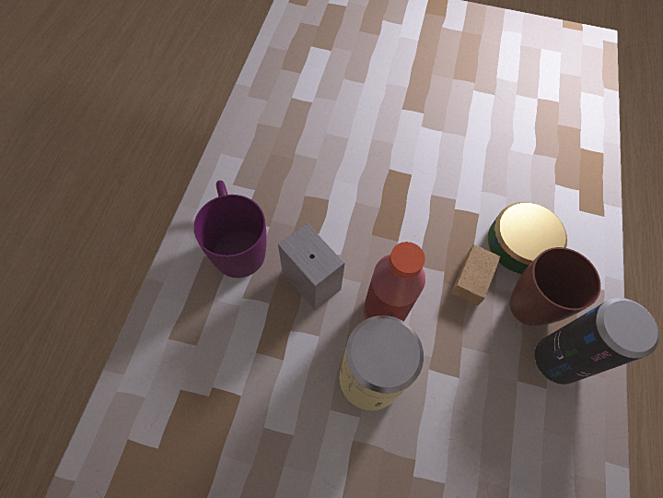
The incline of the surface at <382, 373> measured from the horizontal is 0°.
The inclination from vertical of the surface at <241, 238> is 90°.
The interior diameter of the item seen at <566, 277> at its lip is 6.4cm.
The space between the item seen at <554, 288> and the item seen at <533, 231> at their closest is 0.9cm.
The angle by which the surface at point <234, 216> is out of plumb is 6°.
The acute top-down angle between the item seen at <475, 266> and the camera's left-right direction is 63°.
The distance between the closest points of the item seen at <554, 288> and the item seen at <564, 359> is 0.5cm.
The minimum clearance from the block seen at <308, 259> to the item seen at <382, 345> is 6.4cm.
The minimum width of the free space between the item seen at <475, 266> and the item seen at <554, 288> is 2.5cm.
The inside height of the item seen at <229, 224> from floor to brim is 7.0cm.
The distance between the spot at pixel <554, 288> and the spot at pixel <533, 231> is 7.0cm.
